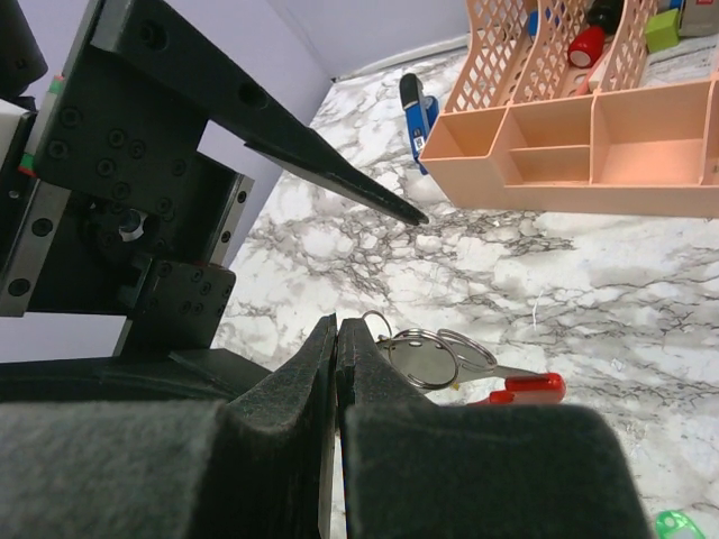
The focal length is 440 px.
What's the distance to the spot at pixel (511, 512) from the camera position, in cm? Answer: 2.9 centimetres
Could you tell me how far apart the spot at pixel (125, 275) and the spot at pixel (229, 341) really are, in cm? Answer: 50.9 centimetres
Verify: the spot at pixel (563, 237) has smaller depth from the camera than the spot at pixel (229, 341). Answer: yes
